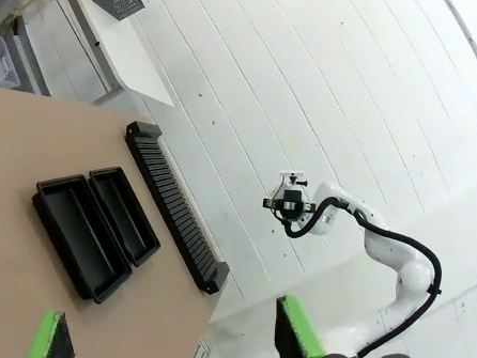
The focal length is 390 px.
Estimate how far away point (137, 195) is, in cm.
88.0
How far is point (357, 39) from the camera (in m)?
1.816
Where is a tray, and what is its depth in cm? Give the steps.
Location: (83, 239)
Opposite edges: (52, 179), (110, 292)
Size in pixels = √((110 - 52)² + (292 - 179)²) = 127 px
True size ≈ 18.9 cm
Distance = focal length × true size / size in pixels = 390 × 18.9 / 127 = 58.0 cm
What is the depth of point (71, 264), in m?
0.522
